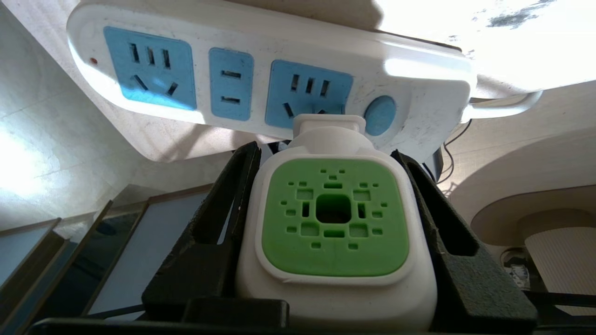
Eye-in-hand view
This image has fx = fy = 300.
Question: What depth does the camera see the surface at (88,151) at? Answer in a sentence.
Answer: From the viewpoint of this photo, the surface at (88,151) is 138.9 centimeters away.

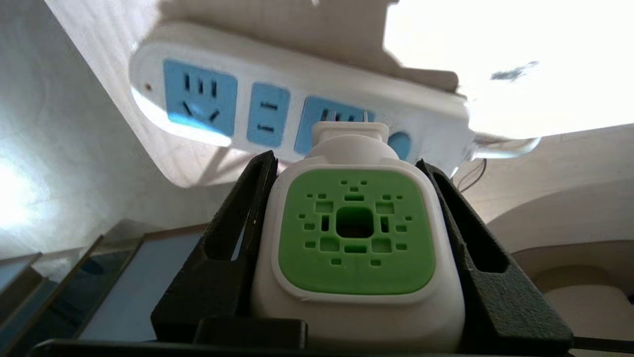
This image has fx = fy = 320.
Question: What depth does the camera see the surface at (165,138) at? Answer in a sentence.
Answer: From the viewpoint of this photo, the surface at (165,138) is 22.3 centimeters away.

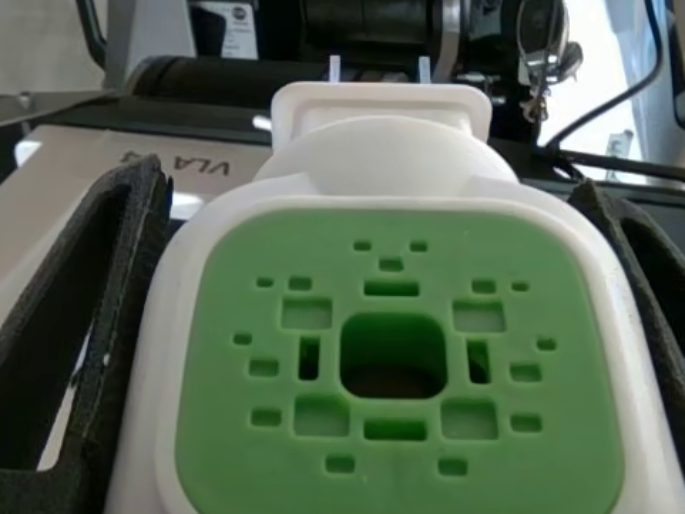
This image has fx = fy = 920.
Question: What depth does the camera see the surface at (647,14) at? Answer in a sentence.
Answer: From the viewpoint of this photo, the surface at (647,14) is 79.9 centimeters away.

